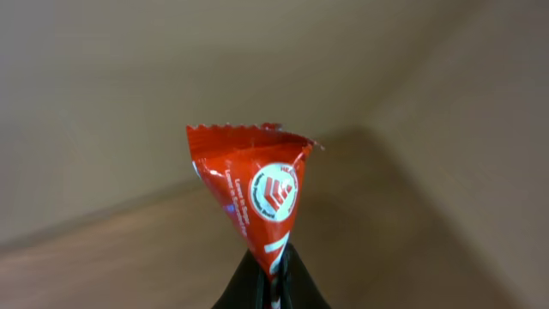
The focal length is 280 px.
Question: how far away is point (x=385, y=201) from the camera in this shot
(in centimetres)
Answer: Around 46.7 centimetres

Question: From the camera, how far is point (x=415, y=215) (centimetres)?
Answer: Around 47.6 centimetres

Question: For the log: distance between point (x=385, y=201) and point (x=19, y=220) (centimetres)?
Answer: Around 46.7 centimetres

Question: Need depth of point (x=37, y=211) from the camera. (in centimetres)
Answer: Around 23.1 centimetres

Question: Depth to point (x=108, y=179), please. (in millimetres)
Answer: Around 247 millimetres

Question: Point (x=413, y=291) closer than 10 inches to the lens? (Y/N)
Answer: N

